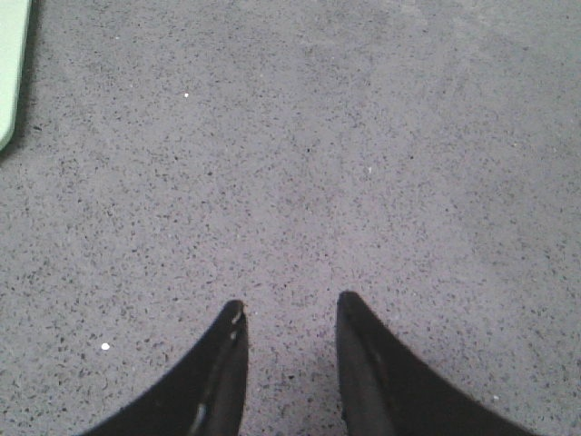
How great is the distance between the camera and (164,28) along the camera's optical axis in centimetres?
39.3

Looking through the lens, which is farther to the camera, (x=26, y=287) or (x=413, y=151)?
(x=413, y=151)

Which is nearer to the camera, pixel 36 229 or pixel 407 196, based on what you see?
pixel 36 229

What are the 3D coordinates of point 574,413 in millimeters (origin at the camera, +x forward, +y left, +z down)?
(236, -150, 108)

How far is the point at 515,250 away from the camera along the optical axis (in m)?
0.293

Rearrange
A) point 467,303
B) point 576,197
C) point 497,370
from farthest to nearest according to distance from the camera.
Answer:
1. point 576,197
2. point 467,303
3. point 497,370

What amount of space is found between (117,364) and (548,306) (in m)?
0.248

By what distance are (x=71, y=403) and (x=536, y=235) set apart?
0.292 metres

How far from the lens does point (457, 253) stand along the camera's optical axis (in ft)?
0.941

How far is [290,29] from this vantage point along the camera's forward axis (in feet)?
1.344

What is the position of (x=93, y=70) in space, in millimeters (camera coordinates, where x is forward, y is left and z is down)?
(353, 152, -107)

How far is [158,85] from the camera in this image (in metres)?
0.351

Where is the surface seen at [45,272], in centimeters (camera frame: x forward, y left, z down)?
(25.5, 13.7, 3.6)

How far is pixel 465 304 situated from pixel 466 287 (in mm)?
12

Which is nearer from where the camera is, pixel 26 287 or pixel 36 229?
pixel 26 287

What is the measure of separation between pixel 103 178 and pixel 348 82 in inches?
8.16

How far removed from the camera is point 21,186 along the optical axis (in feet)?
0.936

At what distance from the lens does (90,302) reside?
24.6 centimetres

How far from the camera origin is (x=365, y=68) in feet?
1.271

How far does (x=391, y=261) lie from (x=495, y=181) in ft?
0.363

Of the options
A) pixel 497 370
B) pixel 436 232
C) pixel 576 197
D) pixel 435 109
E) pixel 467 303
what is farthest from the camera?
pixel 435 109

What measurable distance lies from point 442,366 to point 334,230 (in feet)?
0.327

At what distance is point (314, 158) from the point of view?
0.323 meters
